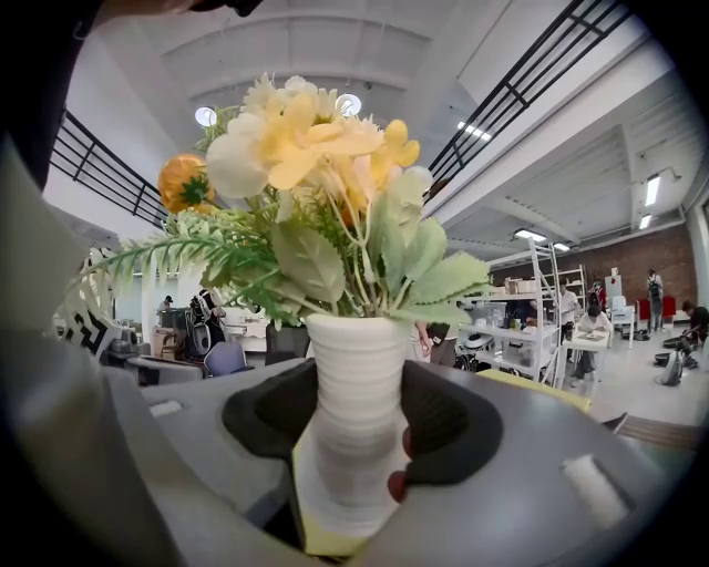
Query: Estimate the camera's range to point <485, 361>. Reply in plain English.
Result: The distance from the camera to point <485, 361> is 1.81m.
Query: Which object has the greater depth, point <490, 239> or point <504, 294>? Reply in plain English.
Result: Comparing point <490, 239> with point <504, 294>, the object at greater depth is point <490, 239>.
Query: which one is more distant point <490, 195> or point <217, 352>
Reply in plain English.
Result: Measured from the camera, the farther of point <490, 195> and point <217, 352> is point <490, 195>.
Query: I'd like to know how much farther point <447, 166> is than point <474, 178> from where the camera is. Reply in plain English.
Result: Depth-wise, point <447, 166> exceeds point <474, 178> by 0.81m.
